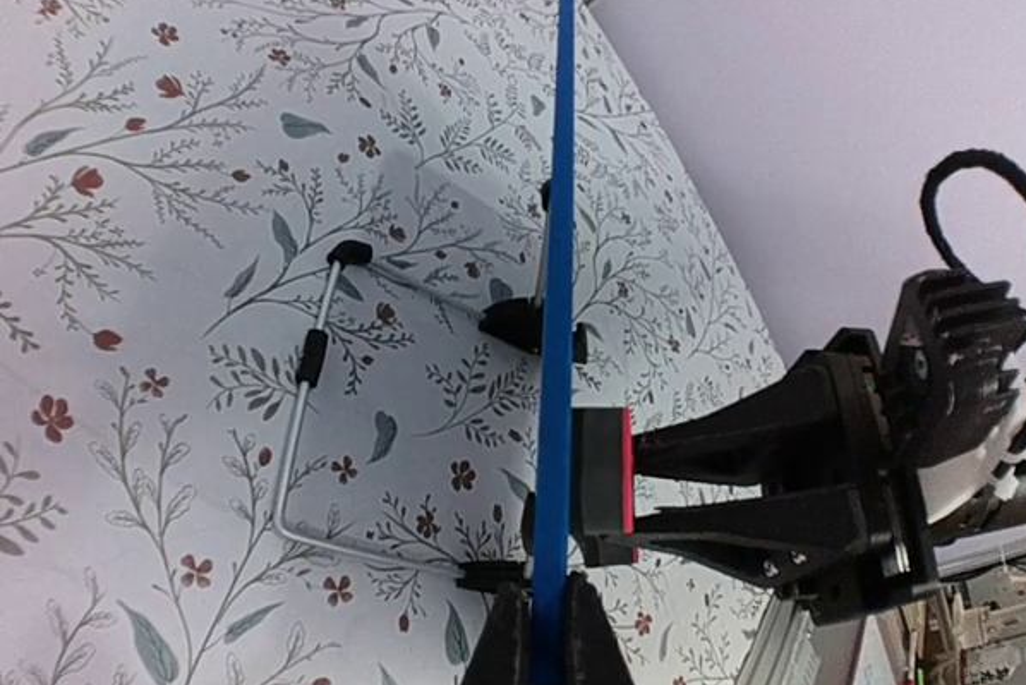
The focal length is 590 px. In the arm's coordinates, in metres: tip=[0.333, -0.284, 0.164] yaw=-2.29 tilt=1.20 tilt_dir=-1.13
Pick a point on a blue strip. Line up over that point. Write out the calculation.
Blue strip: pixel (555, 430)
Where the gripper would land: (248, 603)
Gap right in the picture ≈ -0.004 m
Gap up in the picture ≈ 0.031 m
Picture right, in the arm's axes = (cos(yaw), sin(yaw)) = (cos(-2.29), sin(-2.29)) = (-0.659, -0.752)
Picture up, in the arm's axes = (-sin(yaw), cos(yaw)) = (0.752, -0.659)
Move = gap right × picture right + gap up × picture up = -0.004 × (-0.659, -0.752) + 0.031 × (0.752, -0.659) = (0.026, -0.017) m
New position = tip + move = (0.333, -0.284) + (0.026, -0.017) = (0.359, -0.301) m
Distance to move = √(0.026² + (-0.017)²) = 0.031 m
Already lined up (within 0.02 m)? 0.031 ≥ 0.02, so no
